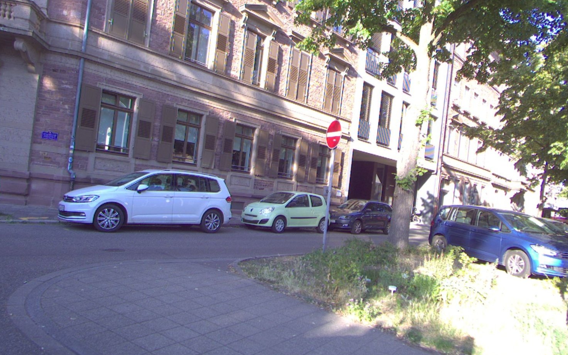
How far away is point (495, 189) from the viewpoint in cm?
3940

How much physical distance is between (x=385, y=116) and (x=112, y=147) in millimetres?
22001

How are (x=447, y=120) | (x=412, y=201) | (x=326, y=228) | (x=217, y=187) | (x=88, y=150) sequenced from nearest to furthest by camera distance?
(x=412, y=201), (x=217, y=187), (x=88, y=150), (x=326, y=228), (x=447, y=120)

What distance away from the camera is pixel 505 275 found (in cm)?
824

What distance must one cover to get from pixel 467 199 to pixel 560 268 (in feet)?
91.9

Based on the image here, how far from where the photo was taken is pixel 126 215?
9.50 meters

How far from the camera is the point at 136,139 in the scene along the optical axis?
13.5m

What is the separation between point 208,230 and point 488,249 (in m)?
7.59

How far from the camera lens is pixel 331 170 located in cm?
2069

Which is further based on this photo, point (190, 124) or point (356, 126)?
point (356, 126)

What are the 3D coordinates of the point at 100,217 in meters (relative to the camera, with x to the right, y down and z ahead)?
(-4.35, 0.91, 9.24)

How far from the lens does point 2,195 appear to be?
11.7 m

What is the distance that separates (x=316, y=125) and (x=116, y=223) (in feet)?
40.2

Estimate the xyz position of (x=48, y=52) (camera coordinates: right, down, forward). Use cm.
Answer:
(-711, -363, 1192)

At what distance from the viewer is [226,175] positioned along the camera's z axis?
16.1m

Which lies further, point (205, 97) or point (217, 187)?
point (205, 97)

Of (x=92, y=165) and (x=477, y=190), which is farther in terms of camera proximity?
(x=477, y=190)

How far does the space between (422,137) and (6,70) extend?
1210 centimetres

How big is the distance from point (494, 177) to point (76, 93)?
38.8 meters

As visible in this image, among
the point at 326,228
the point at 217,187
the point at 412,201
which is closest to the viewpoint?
the point at 412,201

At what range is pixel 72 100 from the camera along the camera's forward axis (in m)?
12.2

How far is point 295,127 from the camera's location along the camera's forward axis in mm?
18643

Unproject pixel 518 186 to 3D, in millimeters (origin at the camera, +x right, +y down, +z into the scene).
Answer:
(27279, 1019, 43468)
